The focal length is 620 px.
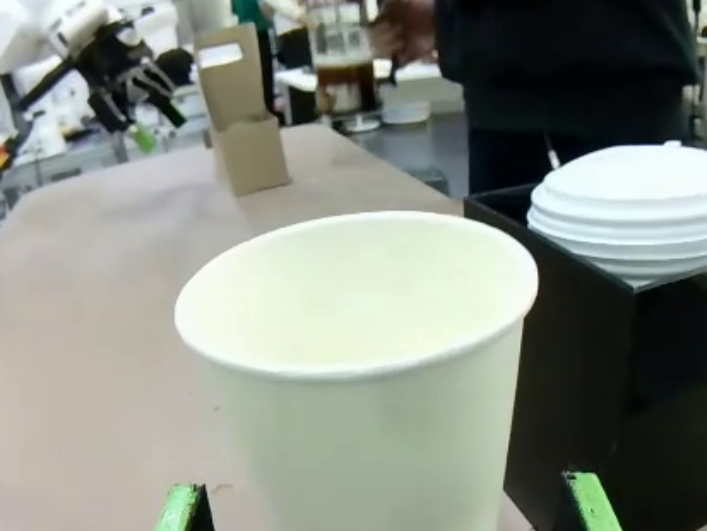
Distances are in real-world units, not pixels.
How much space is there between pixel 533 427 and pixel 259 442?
159 millimetres

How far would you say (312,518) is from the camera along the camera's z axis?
0.136 m

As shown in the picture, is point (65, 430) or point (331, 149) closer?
point (65, 430)

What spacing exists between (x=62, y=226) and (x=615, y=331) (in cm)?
82.7

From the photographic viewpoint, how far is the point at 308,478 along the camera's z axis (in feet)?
0.423

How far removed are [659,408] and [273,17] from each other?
15.842 feet

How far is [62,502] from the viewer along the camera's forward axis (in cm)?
31.5

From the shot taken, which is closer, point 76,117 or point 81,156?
point 81,156

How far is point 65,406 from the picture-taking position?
408 mm

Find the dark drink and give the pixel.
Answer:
[344, 89]

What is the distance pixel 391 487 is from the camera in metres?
0.128

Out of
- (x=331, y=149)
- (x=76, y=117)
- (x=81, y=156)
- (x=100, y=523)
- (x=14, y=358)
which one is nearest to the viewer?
(x=100, y=523)

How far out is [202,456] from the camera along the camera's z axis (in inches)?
13.53

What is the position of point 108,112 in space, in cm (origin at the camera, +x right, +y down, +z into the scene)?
(-30.6, -19.8, 73.1)

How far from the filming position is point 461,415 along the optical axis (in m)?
0.125

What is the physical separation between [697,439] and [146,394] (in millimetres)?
342

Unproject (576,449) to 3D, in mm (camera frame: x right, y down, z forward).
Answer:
(86, 69, 222)

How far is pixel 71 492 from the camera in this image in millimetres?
323
